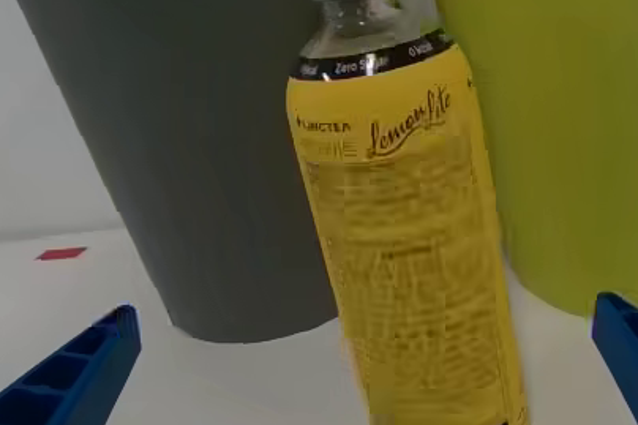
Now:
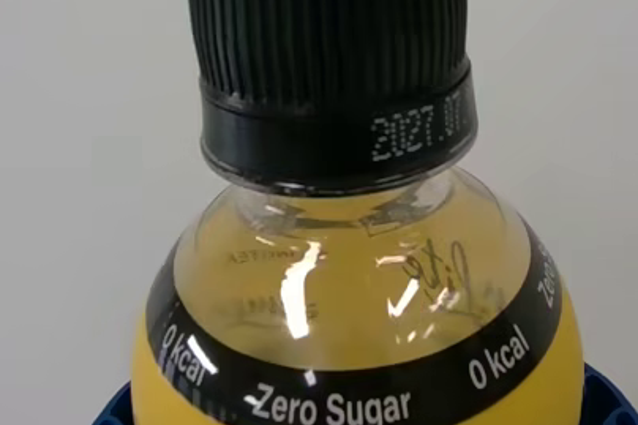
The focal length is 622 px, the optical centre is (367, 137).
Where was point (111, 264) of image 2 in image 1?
out of view
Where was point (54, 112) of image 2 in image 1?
out of view
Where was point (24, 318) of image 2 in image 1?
out of view
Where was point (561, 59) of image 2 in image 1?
out of view
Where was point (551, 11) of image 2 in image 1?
out of view
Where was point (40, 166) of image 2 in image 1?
out of view
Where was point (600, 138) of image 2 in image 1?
out of view
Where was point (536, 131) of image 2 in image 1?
out of view
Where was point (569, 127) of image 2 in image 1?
out of view
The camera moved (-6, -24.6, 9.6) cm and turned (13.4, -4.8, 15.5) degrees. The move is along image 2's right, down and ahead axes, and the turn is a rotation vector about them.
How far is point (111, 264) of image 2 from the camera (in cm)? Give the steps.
In image 1: out of view, so can't triangulate
Depth by eye ≈ 37.0 cm
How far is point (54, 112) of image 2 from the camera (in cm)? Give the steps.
In image 1: out of view, so can't triangulate
Depth by eye ≈ 37.0 cm
